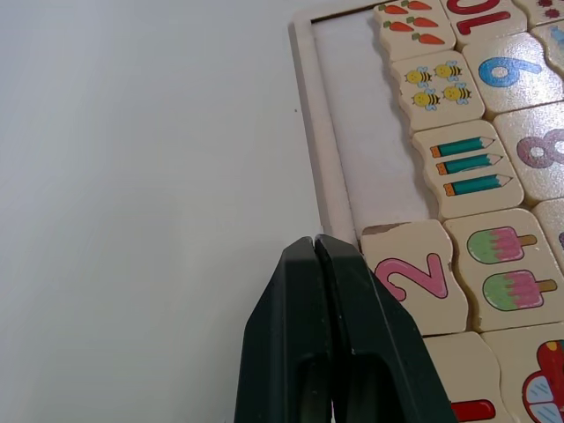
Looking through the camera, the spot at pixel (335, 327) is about 6.6 cm away.
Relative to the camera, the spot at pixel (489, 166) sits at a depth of 11.9 cm.
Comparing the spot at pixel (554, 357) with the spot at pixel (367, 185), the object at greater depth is the spot at pixel (367, 185).
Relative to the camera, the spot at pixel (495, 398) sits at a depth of 9.2 cm.
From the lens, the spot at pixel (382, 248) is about 11.6 cm away.
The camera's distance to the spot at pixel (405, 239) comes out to 11.6 cm.
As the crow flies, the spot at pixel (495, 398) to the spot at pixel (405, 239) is 5.0 cm.
